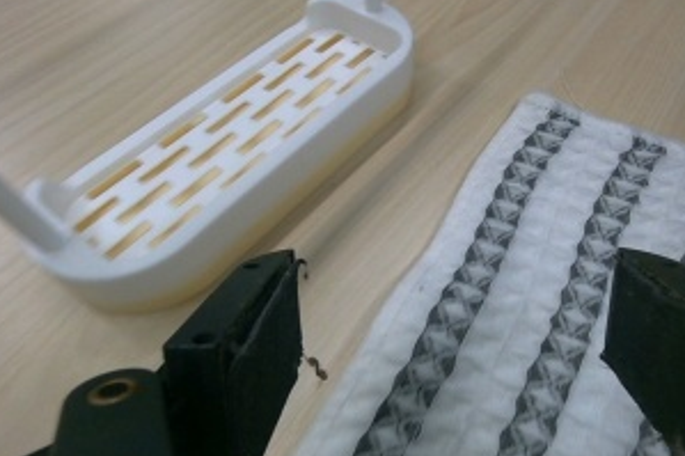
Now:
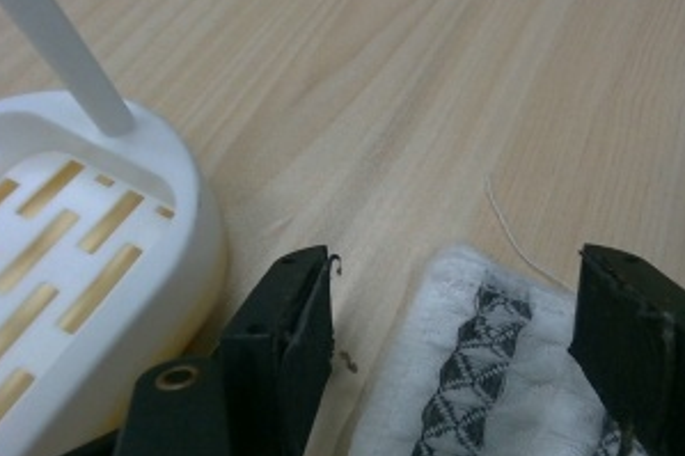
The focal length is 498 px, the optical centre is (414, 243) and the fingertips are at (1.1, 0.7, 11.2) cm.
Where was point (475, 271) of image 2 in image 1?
[549, 103]
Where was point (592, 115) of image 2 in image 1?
[633, 46]
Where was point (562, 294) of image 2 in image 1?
[599, 120]
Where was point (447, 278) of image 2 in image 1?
[533, 103]
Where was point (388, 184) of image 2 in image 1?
[503, 67]
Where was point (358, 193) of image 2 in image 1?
[485, 70]
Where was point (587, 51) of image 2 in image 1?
[636, 15]
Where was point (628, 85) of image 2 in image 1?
[660, 34]
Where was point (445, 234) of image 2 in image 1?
[534, 90]
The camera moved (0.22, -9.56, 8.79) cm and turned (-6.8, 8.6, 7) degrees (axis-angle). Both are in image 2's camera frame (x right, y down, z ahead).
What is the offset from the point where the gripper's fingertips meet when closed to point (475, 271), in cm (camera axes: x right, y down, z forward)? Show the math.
Match in image 1: (549, 103)
Lens distortion: small
With the camera's turn undone = (549, 103) rotated by (6.8, -8.6, -7) degrees = (454, 30)
Parallax in y = 30 - 271 = -241 px
Pixels from centre = 30 - 243 = -213 px
Depth = (focal length · move down - pixels from centre · move ahead) / parallax = (498 · (-9.56) - (-213) · 8.79) / (-241) = (-4760.88 - (-1872.27)) / (-241) = -2888.61 / (-241) = 12.0 cm
Right of the camera = (x - centre x) · depth / focal length = (475 - 414) · 12.0 / 498 = 1.5 cm
Down from the camera = (y - centre y) · depth / focal length = (271 - 243) · 12.0 / 498 = 0.7 cm
Offset = (right, down, depth) - fingertips = (1.5, 0.7, 12.0) - (1.1, 0.7, 11.2) = (0.4, 0.0, 0.8) cm
Between the fingers? maybe
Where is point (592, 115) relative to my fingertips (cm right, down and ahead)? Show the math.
Match in image 1: (633, 46)
Lens distortion: small
With the camera's turn undone = (633, 46) rotated by (6.8, -8.6, -7) degrees = (530, -35)
Parallax in y = -35 - 115 = -150 px
Pixels from centre = -35 - 243 = -278 px
Depth = (focal length · move down - pixels from centre · move ahead) / parallax = (498 · (-9.56) - (-278) · 8.79) / (-150) = (-4760.88 - (-2443.62)) / (-150) = -2317.26 / (-150) = 15.4 cm
Right of the camera = (x - centre x) · depth / focal length = (592 - 414) · 15.4 / 498 = 5.5 cm
Down from the camera = (y - centre y) · depth / focal length = (115 - 243) · 15.4 / 498 = -4.0 cm
Offset = (right, down, depth) - fingertips = (5.5, -4.0, 15.4) - (1.1, 0.7, 11.2) = (4.4, -4.7, 4.2) cm
Between the fingers? no
